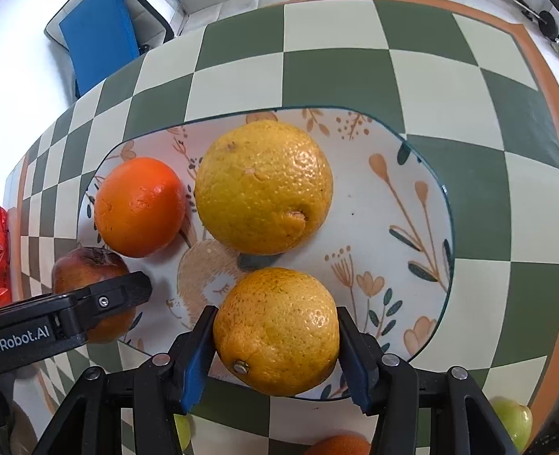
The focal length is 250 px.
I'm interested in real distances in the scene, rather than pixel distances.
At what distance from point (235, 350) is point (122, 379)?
43mm

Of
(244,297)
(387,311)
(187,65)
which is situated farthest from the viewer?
(187,65)

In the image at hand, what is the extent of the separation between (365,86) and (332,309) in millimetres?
138

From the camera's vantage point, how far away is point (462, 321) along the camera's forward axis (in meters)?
0.112

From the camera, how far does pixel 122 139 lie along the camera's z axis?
0.191 m

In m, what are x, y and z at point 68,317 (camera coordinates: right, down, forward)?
(-0.098, 0.039, 0.077)

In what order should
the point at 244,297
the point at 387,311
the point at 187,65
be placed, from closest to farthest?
the point at 244,297 → the point at 387,311 → the point at 187,65

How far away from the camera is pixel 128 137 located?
188 mm

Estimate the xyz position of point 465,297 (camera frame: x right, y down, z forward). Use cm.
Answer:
(11.3, 3.9, 11.3)

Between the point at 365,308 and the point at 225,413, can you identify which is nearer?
the point at 365,308

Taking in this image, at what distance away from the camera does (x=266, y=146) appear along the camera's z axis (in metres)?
0.085

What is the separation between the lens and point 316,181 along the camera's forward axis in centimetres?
8.8

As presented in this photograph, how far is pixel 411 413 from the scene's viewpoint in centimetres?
4.4

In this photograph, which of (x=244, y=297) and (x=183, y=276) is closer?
(x=244, y=297)

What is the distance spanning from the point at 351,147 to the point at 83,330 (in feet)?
0.538

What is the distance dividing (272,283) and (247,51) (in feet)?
0.585

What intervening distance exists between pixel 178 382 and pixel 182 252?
10.4cm

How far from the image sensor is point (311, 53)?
146 mm

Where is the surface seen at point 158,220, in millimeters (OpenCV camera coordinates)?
(-65, -5, 121)

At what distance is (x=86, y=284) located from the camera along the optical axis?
109 mm

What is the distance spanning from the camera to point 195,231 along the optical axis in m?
0.152

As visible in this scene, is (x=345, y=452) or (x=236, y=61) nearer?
(x=345, y=452)

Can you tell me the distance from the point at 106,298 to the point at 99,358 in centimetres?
17.3
